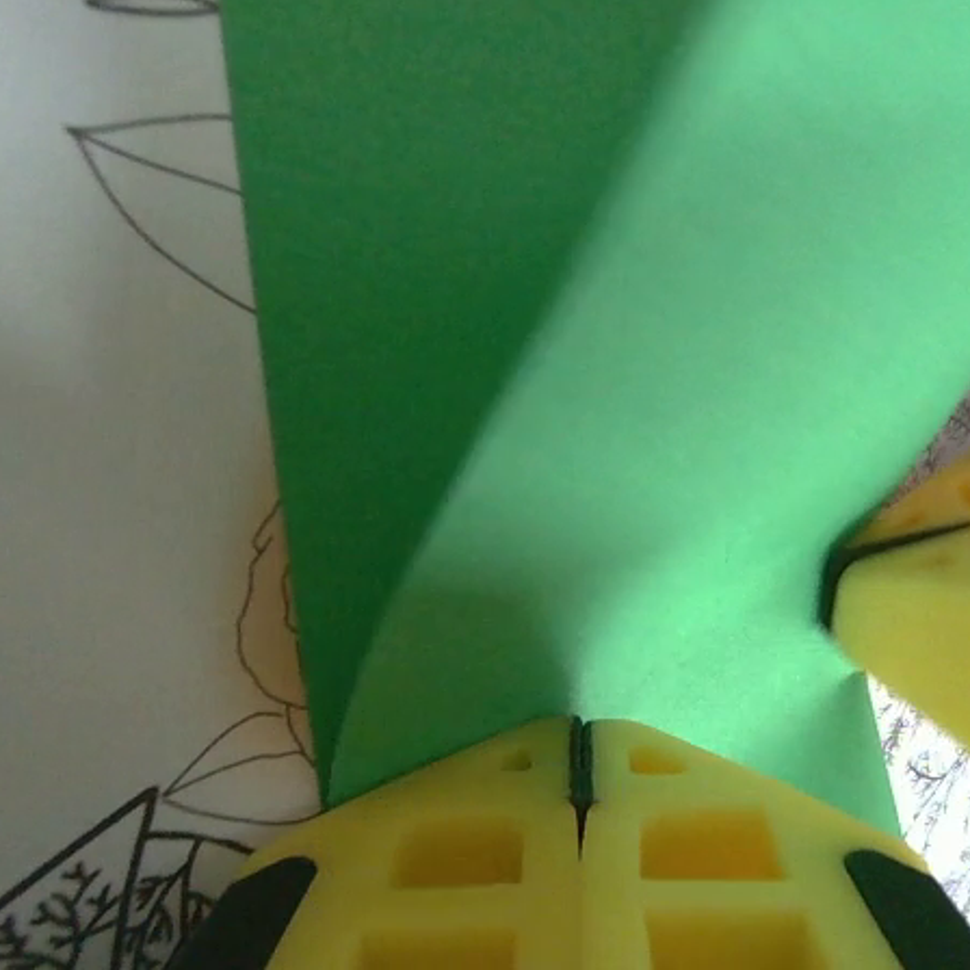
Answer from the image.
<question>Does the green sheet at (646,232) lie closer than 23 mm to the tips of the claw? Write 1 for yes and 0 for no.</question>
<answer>0</answer>
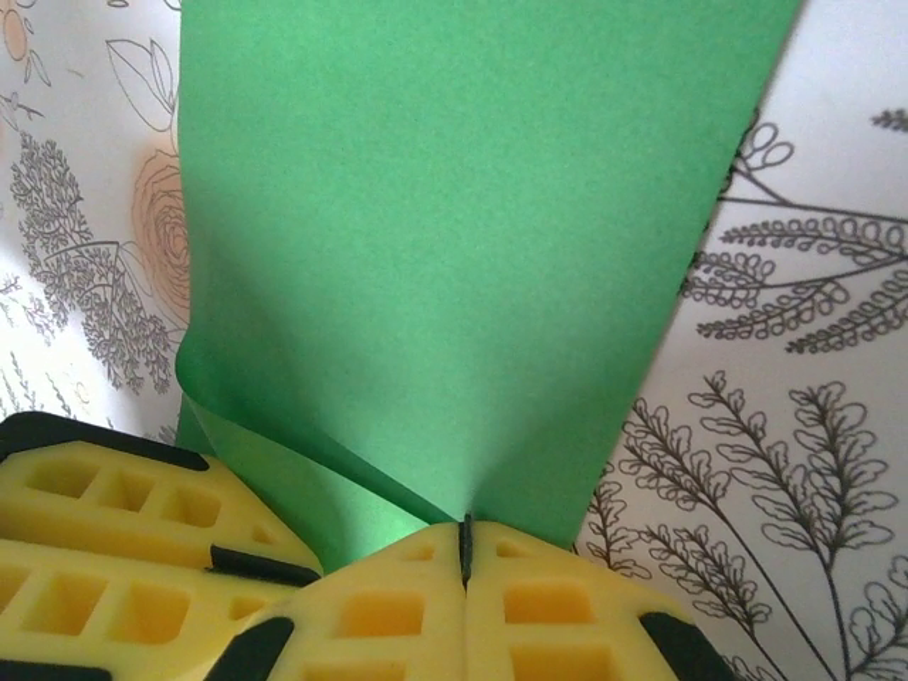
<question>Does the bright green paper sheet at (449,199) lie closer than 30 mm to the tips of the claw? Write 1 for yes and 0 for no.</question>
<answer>0</answer>
